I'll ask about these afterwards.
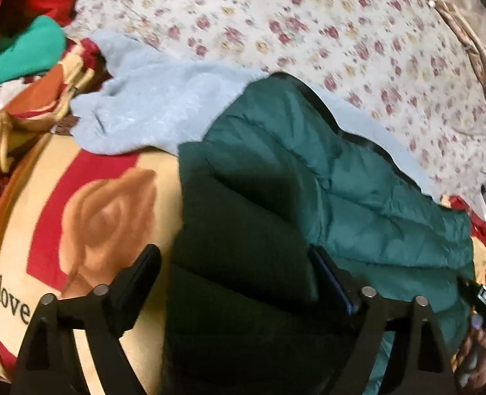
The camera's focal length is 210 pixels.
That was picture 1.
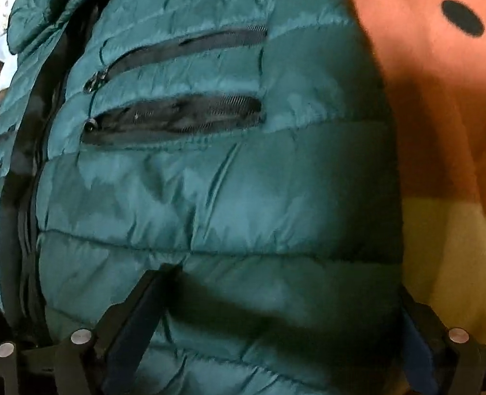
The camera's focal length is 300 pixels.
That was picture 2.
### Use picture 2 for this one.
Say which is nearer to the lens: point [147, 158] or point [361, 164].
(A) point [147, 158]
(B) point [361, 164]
B

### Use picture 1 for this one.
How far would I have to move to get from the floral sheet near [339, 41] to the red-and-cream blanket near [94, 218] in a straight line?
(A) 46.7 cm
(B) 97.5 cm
A

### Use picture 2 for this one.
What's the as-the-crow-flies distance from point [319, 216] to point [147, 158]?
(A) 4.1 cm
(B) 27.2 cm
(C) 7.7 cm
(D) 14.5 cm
C

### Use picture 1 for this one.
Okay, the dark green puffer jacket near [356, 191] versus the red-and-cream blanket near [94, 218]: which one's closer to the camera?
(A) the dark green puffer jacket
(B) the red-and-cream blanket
A

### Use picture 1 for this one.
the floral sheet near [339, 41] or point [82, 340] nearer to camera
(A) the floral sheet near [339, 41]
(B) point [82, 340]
B

